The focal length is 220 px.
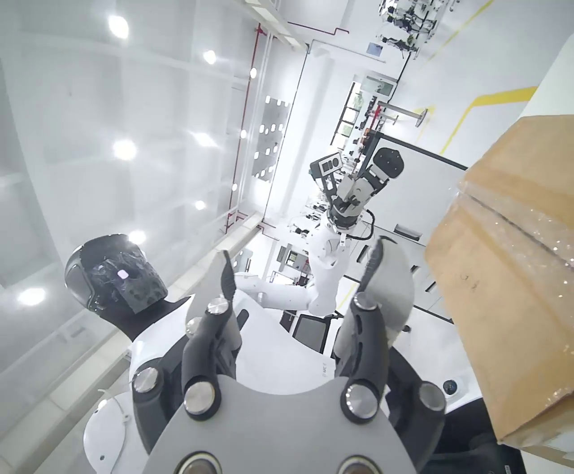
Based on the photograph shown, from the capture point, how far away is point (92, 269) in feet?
1.610

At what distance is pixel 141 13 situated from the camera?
2.432 m

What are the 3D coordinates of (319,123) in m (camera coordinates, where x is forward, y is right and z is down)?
(4.835, 0.839, -2.638)

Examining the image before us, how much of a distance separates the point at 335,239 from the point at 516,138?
336 mm

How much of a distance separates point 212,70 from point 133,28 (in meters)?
1.401

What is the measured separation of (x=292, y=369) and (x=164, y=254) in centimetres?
464.6

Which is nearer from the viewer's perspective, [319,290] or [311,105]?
[319,290]

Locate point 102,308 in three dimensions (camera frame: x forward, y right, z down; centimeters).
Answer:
(50.6, -42.2, 15.7)

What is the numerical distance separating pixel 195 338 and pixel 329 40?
5.755 meters

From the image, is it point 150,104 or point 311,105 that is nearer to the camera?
point 150,104

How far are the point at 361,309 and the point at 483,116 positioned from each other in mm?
2678

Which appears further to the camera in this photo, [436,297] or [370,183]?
[436,297]

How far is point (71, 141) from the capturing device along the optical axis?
246.2 cm

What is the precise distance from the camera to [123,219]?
135.30 inches

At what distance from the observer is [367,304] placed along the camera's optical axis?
8.5cm

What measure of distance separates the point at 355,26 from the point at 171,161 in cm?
428.3

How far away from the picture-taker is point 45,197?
8.075ft

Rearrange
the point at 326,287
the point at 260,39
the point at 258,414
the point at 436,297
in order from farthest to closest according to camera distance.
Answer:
the point at 260,39
the point at 436,297
the point at 326,287
the point at 258,414

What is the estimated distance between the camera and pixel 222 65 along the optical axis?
3764 mm

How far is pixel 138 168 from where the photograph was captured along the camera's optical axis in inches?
130.26

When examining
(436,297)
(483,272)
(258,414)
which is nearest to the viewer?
(258,414)

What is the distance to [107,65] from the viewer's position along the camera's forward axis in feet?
7.938

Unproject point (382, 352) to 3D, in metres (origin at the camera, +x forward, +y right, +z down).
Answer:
(0.069, 0.032, 0.035)
